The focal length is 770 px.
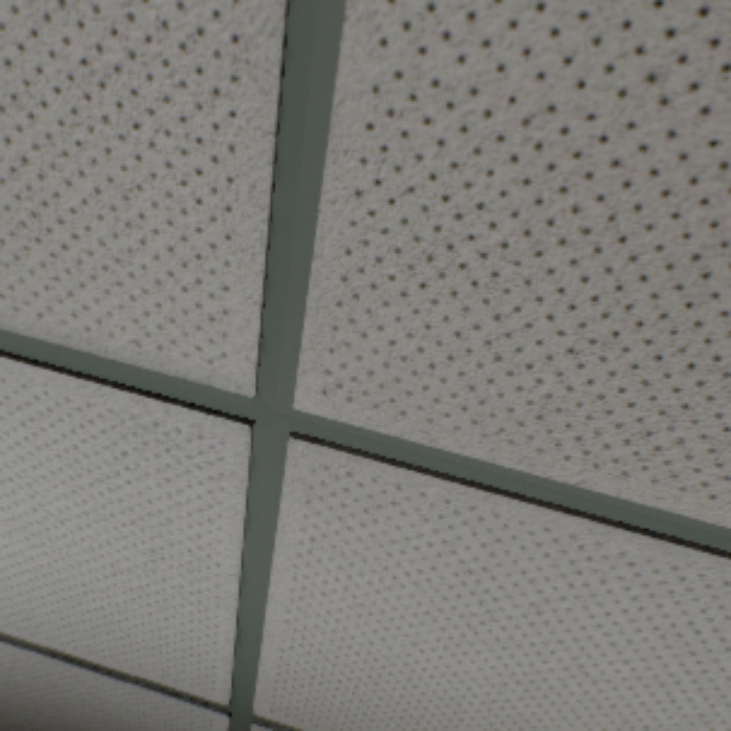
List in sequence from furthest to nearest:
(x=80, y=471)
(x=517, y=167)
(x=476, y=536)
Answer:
1. (x=80, y=471)
2. (x=476, y=536)
3. (x=517, y=167)

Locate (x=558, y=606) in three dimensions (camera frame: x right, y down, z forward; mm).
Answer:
(301, 387, 1214)

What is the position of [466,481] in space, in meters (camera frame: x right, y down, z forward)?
(0.14, 0.17, 1.10)

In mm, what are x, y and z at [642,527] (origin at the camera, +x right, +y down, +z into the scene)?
(379, 230, 1088)

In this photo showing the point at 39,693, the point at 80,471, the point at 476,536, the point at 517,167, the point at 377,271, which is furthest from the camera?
the point at 39,693

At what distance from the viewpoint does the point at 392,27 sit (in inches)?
29.6

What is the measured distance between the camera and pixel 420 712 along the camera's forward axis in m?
1.53

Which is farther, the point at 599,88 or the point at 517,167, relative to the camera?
the point at 517,167

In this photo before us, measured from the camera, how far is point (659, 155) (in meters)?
0.77

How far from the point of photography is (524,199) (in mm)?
825

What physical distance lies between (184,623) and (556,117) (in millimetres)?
1200

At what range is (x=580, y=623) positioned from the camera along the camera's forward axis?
48.4 inches

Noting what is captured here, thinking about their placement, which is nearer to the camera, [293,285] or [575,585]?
[293,285]

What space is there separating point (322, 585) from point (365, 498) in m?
0.26

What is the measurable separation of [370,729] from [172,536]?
68cm

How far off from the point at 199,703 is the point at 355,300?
4.18 feet

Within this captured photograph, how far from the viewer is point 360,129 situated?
814 mm

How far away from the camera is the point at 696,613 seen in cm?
115

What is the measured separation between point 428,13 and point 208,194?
0.30 metres

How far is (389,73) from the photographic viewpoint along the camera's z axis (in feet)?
2.55

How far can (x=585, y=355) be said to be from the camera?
0.92 meters

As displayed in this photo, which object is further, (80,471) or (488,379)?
(80,471)

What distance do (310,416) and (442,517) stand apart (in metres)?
0.25
